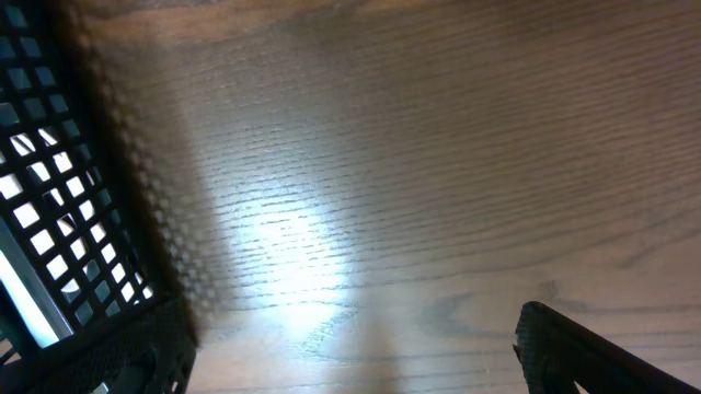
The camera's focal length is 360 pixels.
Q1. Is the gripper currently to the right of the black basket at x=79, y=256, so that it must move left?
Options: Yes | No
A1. Yes

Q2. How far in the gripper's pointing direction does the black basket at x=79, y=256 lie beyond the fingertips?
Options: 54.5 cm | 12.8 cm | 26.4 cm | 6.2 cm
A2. 6.2 cm

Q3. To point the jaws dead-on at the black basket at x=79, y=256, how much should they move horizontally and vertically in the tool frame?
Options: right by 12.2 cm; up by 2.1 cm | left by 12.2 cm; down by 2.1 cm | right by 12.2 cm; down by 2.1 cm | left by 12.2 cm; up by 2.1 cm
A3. left by 12.2 cm; down by 2.1 cm

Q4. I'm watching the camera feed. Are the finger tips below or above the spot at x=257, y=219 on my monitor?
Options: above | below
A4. below

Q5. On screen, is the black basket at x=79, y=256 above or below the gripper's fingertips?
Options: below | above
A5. above

